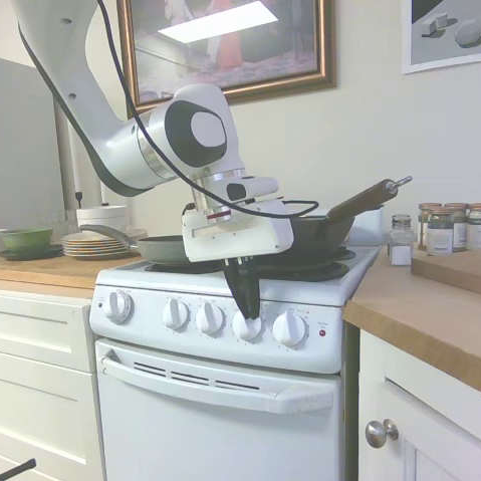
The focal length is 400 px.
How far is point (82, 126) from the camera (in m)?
0.516
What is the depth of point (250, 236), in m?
0.559
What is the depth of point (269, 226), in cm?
52.7
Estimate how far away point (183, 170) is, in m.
0.500
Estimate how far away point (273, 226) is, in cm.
52.5
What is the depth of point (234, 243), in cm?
58.4
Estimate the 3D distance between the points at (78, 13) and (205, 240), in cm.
33.9
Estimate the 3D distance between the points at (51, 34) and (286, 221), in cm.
35.3
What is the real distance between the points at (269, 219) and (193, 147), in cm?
13.6
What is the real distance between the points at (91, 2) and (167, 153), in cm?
17.4
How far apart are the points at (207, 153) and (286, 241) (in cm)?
15.7
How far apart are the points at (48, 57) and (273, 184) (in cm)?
31.5
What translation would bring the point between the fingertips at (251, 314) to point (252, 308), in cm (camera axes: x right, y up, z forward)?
0.1, 1.2, -1.3
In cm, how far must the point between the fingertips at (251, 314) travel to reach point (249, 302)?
2.9
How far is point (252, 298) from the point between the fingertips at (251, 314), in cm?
3.1
